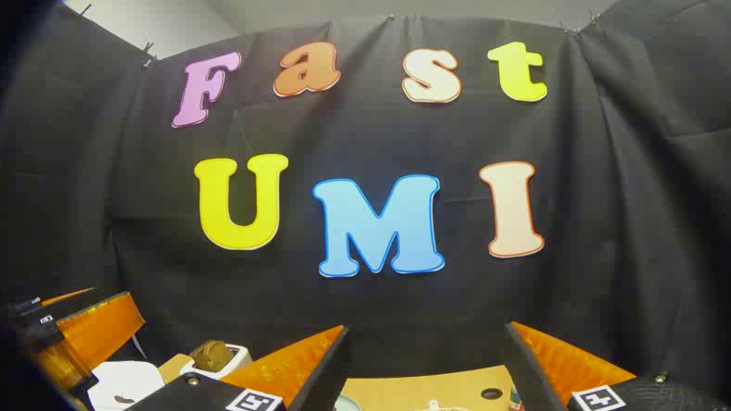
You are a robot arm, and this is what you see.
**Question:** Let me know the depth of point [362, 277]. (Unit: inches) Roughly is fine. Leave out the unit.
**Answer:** 32

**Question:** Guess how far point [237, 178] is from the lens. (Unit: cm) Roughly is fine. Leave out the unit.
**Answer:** 85

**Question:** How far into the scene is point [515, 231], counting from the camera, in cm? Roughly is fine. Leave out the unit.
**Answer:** 78

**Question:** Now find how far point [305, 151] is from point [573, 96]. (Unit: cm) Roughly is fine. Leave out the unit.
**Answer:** 94

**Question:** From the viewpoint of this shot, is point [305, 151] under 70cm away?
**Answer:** No

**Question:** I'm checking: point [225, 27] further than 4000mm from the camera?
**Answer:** No

